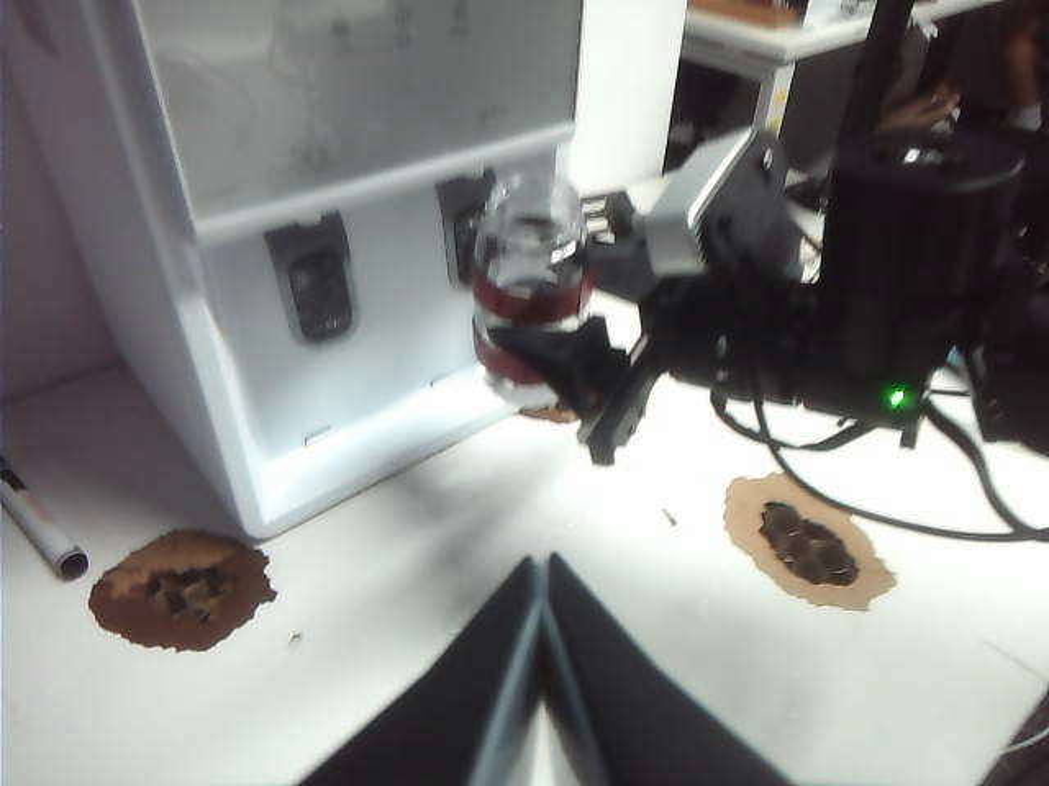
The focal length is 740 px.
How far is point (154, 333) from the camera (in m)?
0.45
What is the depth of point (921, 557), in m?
0.49
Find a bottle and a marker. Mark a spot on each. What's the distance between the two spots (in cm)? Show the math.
Bottle: pixel (530, 254), depth ≈ 35.5 cm
Marker: pixel (63, 555), depth ≈ 46.2 cm
Difference across the image ≈ 33.5 cm
Depth difference = 46.2 - 35.5 = 10.7 cm
Straight-line distance = √(difference across the image² + depth difference²) = √(33.5² + 10.7²) = 35.2 cm
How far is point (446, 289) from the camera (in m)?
0.52
